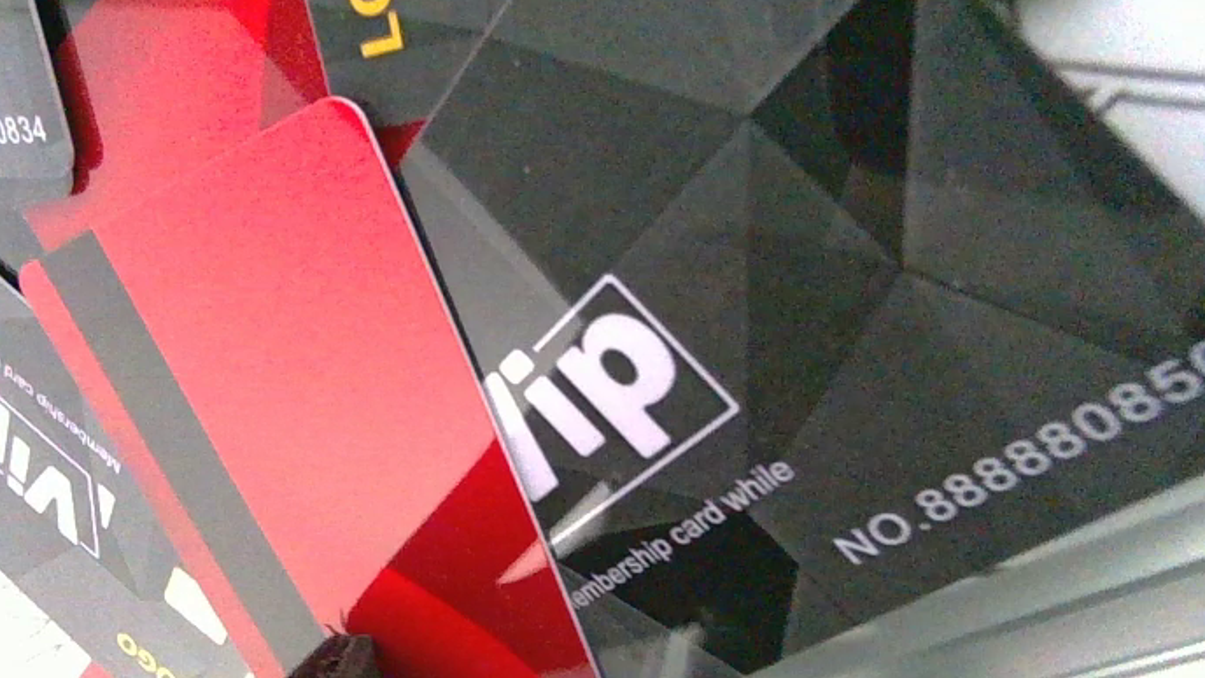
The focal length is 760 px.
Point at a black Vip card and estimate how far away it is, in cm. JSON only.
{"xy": [843, 296], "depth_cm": 5.3}
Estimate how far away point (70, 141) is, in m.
0.079
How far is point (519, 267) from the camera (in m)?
0.063
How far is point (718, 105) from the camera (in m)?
0.052
